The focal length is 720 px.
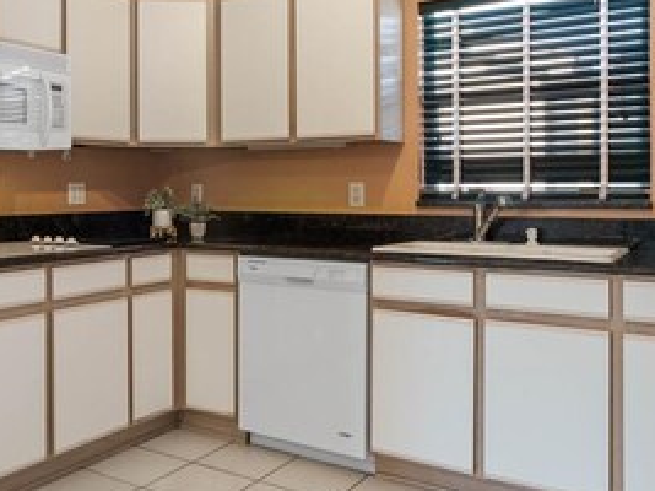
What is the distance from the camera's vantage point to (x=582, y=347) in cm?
274

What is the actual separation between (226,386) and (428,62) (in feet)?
6.03

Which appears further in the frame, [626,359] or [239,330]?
[239,330]

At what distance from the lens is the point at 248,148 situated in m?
3.97

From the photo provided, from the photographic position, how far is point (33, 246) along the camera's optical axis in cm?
312

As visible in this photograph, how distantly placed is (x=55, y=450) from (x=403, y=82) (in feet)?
7.68

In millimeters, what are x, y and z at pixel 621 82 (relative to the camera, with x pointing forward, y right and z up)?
(3279, 1193, 692)

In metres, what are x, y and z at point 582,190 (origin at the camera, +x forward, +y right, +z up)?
(3.39, 1.07, 0.25)

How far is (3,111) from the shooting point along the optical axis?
2785mm

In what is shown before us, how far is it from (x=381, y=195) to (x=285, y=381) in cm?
108

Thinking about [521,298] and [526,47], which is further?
[526,47]

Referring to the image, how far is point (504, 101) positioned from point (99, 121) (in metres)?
1.91

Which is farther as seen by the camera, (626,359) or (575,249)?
(575,249)

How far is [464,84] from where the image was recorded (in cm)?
358

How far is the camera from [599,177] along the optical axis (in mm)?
3346

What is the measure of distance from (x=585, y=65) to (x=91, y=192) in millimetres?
2469

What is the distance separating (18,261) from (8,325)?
24cm

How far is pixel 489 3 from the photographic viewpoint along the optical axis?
3.49 metres

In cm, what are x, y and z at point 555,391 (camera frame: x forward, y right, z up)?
(280, 77, -51)

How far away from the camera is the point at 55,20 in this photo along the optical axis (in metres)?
3.10

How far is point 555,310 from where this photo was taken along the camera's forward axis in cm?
278
